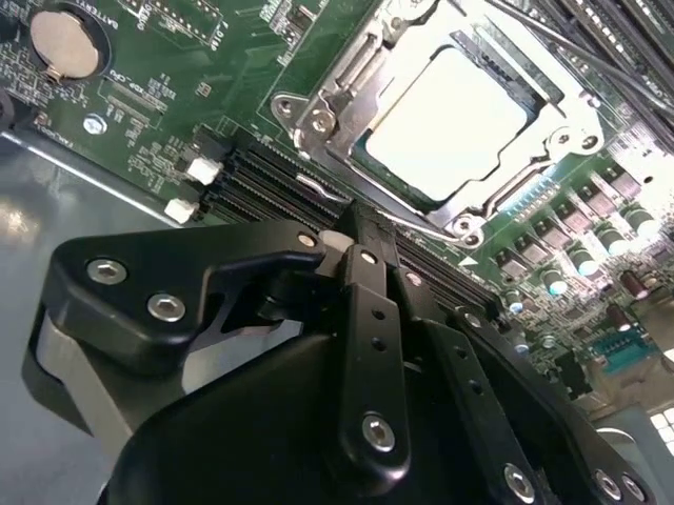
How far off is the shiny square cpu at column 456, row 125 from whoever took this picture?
around 14.1 centimeters
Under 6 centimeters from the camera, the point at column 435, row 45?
no
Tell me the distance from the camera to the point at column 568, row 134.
around 14.3 centimeters
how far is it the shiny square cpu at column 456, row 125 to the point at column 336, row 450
around 11.5 centimeters
